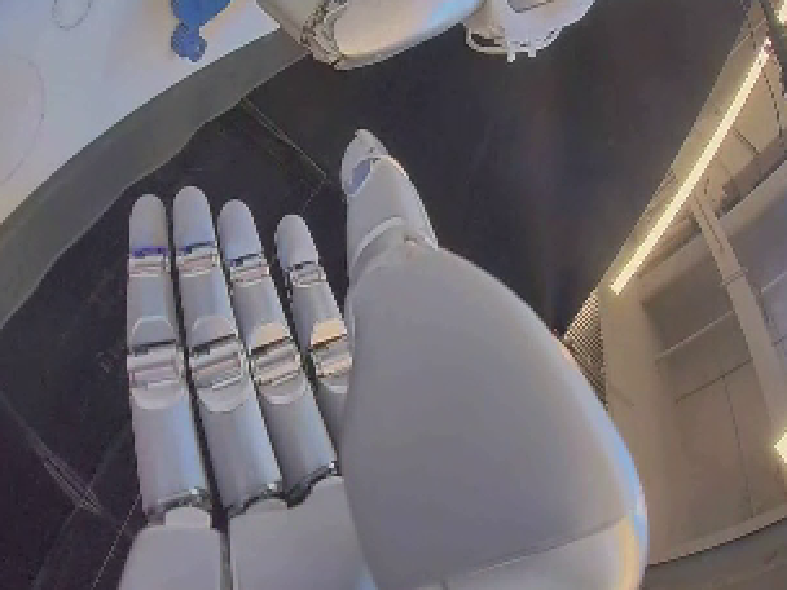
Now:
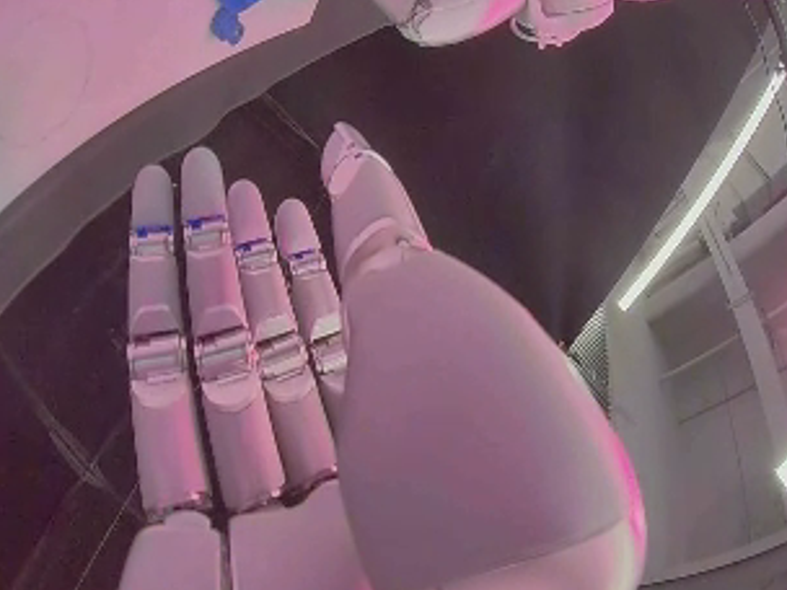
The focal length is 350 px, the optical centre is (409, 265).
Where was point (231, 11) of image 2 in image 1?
[191, 27]
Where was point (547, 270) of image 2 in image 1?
[538, 259]
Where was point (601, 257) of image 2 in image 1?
[592, 243]
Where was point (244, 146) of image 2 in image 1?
[227, 159]
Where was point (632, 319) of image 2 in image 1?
[626, 302]
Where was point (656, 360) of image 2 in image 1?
[651, 341]
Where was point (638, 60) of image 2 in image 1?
[622, 43]
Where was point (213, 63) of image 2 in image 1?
[177, 81]
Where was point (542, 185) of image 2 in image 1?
[529, 174]
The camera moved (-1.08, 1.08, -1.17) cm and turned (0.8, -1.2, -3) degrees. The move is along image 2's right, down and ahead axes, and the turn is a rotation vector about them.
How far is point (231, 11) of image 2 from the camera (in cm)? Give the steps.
Match in image 1: (191, 27)
Lens distortion: too large to triangulate
Estimated depth ≈ 21.2 cm
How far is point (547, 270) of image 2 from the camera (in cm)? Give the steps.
Match in image 1: (538, 259)
Lens distortion: small
With the camera's turn undone = (538, 259) rotated by (-0.8, 1.2, 3) degrees = (546, 271)
Disparity in x = 546 − 547 = -1 px, too small to triangulate
Estimated depth ≈ 114.6 cm
